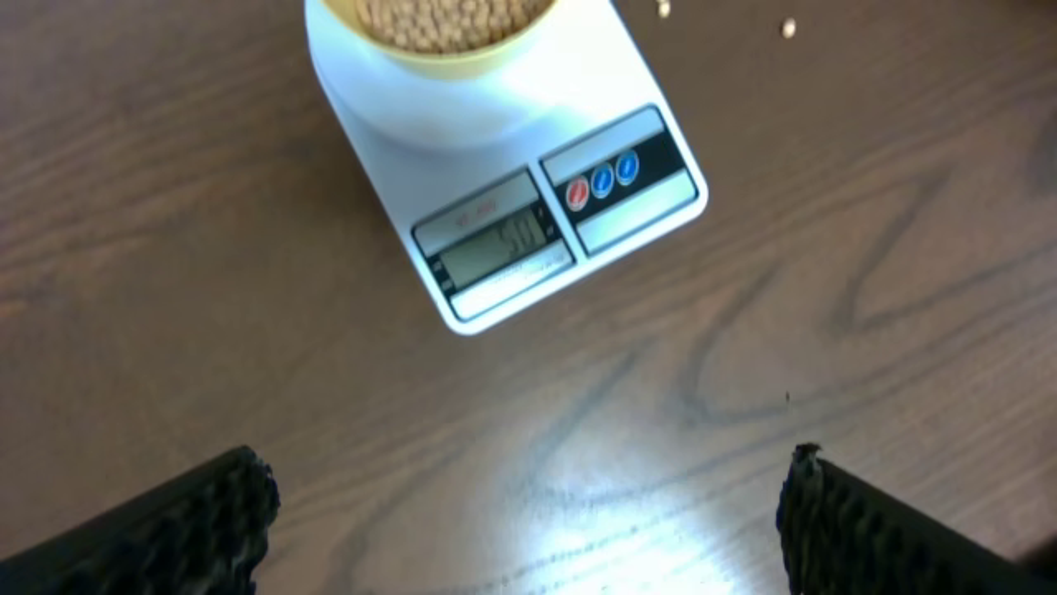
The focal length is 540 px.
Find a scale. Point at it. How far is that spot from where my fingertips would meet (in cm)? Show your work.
Where the fingertips would meet: at (528, 488), depth ≈ 9.5 cm
Scale: at (530, 166), depth ≈ 27.0 cm
Forward = object depth - fingertip depth = 27.0 - 9.5 = 17.5 cm
Right of the fingertips ≈ 0.0 cm
Down from the fingertips ≈ -10.0 cm
Total distance = √(forward² + right² + down²) = √(17.5² + 0.0² + (-10.0)²) = 20.2 cm
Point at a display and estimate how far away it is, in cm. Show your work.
Location: (512, 238)
Edges: (448, 271), (539, 224)
Size in the image = √((539 - 448)² + (271 - 224)²) = 102 px
Real size ≈ 5.2 cm
Depth = focal length × real size / size in the image = 540 × 5.2 / 102 = 27.5 cm
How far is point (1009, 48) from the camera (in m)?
0.300
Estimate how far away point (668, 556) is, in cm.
27.9
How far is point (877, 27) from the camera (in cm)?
30.0
